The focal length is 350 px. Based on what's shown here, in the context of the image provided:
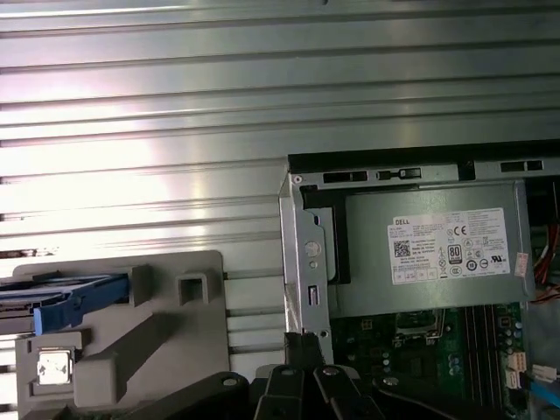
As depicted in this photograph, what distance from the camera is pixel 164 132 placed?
0.376 m

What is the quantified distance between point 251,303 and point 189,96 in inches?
9.25

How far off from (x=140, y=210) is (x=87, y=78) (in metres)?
0.158

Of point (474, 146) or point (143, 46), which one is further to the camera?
point (143, 46)

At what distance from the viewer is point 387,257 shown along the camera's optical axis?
8.57 inches

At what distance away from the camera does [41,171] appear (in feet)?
1.214

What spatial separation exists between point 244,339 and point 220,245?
0.104 meters

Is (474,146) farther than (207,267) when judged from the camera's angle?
No

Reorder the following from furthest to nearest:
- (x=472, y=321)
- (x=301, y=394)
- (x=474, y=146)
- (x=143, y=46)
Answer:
(x=143, y=46), (x=472, y=321), (x=474, y=146), (x=301, y=394)

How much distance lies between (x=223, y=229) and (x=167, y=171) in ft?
0.286

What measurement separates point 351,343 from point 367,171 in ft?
0.698

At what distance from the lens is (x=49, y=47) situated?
0.375 metres

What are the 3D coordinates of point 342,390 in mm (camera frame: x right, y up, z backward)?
(18, -50, -97)

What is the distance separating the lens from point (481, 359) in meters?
0.353

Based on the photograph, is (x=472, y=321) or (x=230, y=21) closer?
(x=472, y=321)

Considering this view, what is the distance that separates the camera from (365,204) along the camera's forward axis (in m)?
0.218

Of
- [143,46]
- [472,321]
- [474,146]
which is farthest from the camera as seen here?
[143,46]

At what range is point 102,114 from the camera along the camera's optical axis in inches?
14.75

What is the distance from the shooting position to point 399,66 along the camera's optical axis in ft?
1.274

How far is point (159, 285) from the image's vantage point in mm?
363

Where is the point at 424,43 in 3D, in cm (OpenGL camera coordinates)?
(16.5, 19.5, -39.1)

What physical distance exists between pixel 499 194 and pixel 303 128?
21.4 centimetres

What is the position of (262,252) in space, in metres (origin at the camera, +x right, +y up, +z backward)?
(-0.019, -0.041, -0.374)
